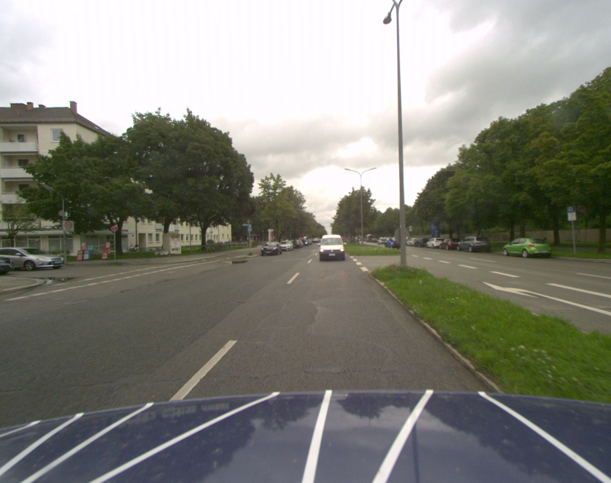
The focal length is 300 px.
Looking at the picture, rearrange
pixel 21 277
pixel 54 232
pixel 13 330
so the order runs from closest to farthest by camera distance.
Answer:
1. pixel 13 330
2. pixel 21 277
3. pixel 54 232

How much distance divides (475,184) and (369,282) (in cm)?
2130

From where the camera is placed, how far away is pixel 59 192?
24790 millimetres

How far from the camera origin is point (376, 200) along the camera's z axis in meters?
43.6

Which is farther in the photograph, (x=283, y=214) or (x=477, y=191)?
(x=283, y=214)

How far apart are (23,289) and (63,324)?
762cm

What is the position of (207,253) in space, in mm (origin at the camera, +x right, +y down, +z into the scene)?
(-10557, 1299, 33969)

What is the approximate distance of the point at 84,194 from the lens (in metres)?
25.1

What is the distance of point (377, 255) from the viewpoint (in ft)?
76.9

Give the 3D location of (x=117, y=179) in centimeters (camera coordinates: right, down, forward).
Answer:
(-1629, -545, 2759)

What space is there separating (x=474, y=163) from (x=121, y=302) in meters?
31.2

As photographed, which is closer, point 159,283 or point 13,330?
point 13,330

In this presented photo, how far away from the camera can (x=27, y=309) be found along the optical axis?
29.4ft

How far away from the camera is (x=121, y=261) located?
26.3 meters

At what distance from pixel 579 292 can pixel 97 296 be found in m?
14.8

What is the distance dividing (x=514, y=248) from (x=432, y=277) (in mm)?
15149

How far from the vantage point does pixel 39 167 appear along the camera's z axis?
1084 inches

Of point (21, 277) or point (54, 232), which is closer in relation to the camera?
point (21, 277)

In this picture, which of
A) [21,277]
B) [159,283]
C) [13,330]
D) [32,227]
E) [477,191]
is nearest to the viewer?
[13,330]

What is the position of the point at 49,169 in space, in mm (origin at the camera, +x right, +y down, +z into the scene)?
(-21370, -6064, 27115)

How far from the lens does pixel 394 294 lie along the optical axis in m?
7.42

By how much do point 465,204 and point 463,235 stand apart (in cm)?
3573

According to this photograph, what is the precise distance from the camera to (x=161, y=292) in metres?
10.9
